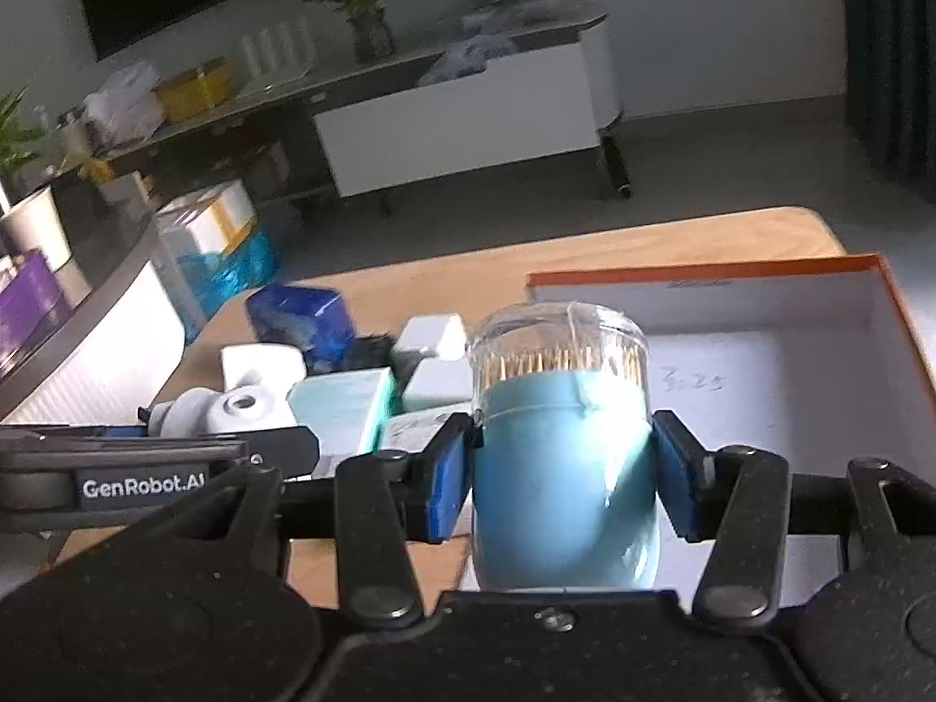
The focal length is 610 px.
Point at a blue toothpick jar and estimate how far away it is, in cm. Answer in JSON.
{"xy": [563, 468], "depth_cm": 10.6}
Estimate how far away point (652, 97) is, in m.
1.64
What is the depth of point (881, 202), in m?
1.18
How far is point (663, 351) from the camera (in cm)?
37.1
